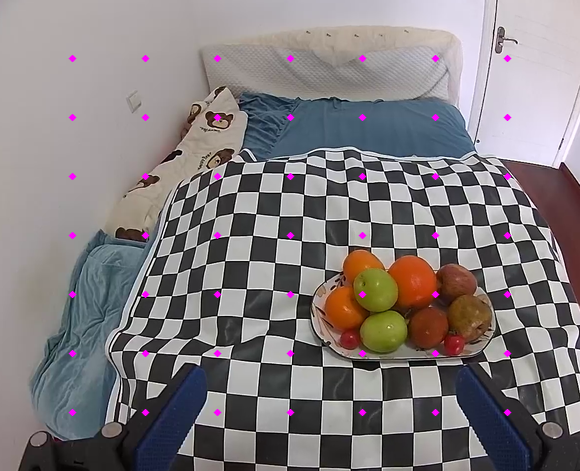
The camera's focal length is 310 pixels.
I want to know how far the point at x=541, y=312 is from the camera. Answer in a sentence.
The point at x=541, y=312 sits about 34.5 cm away.
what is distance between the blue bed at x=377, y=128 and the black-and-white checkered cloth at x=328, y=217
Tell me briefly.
110.1 cm
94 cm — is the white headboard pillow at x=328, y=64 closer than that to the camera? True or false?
false
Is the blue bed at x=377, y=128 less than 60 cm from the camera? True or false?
false
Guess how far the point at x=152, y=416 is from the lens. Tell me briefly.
Around 7.5 cm.
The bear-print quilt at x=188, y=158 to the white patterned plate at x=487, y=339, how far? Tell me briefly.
Estimated: 139.0 cm.
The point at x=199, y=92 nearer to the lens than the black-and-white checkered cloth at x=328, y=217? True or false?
false
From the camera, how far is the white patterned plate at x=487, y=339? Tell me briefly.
Roughly 34.5 cm.
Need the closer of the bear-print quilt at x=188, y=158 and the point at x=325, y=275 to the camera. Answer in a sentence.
The nearer one is the point at x=325, y=275.
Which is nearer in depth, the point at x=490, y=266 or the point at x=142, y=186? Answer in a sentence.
The point at x=490, y=266 is the nearer one.
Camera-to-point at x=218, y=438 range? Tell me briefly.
Estimated at 31.0 cm.
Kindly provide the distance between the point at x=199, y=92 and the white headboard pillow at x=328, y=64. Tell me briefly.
~81.5 cm
